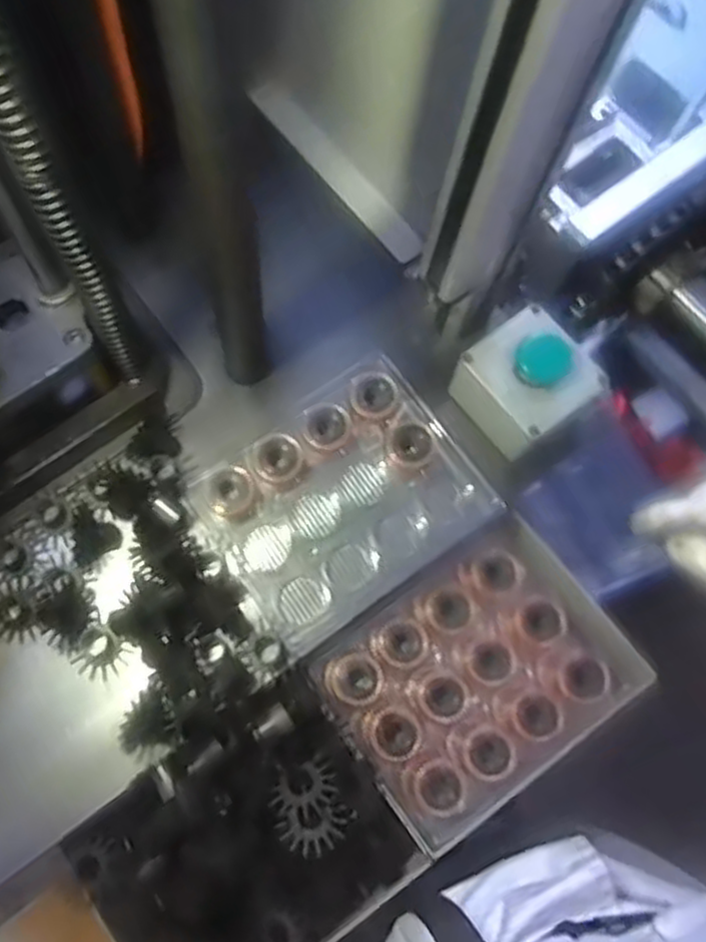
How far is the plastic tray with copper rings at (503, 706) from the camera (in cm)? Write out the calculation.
Edge pixels: (368, 762), (583, 589)
Physical size ≈ 20.8 cm
Size in the image = √((583 − 368)² + (762 − 589)²) = 276 px
Focal length ≈ 780 px
Distance from the camera = focal length × physical size ÷ size in the image = 780 × 20.8 ÷ 276 = 58.8 cm
